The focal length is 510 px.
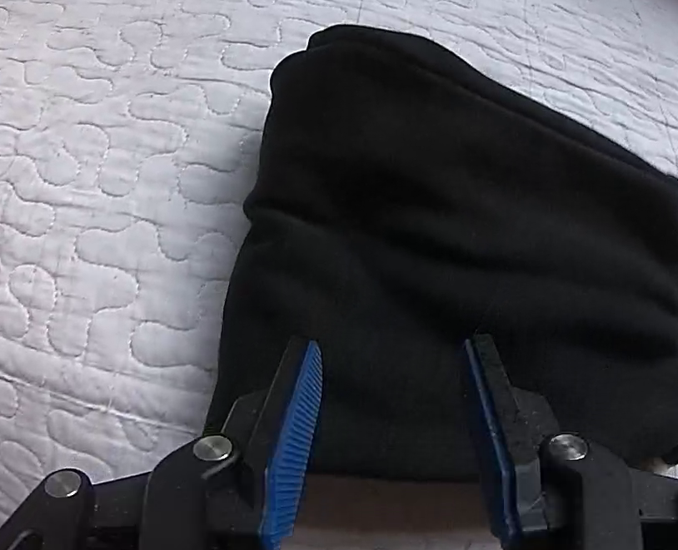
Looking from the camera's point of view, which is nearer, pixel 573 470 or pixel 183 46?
pixel 573 470

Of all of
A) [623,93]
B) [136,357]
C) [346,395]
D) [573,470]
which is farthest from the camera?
[623,93]

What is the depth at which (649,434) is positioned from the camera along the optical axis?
6.25 inches

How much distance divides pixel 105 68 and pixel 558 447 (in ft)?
0.73

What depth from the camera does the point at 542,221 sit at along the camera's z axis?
0.526ft

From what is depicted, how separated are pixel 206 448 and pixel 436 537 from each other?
5.27 inches

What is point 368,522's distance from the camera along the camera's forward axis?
17.5 centimetres

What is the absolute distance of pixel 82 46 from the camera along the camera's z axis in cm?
20.2

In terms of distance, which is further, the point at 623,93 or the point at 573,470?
the point at 623,93

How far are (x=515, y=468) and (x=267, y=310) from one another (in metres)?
0.09

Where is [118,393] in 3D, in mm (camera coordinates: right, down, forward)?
(-79, 43, 168)

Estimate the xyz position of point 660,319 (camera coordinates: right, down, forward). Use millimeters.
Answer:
(119, 19, 164)

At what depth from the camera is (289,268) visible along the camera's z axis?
15.0 cm

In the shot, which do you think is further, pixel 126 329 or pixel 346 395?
pixel 126 329

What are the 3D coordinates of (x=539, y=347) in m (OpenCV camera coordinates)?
(0.064, 0.025, 0.157)

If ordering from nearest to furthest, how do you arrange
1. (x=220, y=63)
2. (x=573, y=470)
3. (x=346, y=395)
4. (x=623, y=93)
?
(x=573, y=470)
(x=346, y=395)
(x=220, y=63)
(x=623, y=93)

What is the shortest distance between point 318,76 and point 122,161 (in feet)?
0.29

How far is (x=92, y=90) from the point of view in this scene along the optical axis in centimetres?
19.5

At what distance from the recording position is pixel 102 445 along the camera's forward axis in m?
0.17

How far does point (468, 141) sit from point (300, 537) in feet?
0.50

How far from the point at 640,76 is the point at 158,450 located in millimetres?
322

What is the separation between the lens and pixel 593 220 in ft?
0.54

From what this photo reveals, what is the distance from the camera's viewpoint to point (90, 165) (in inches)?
7.31
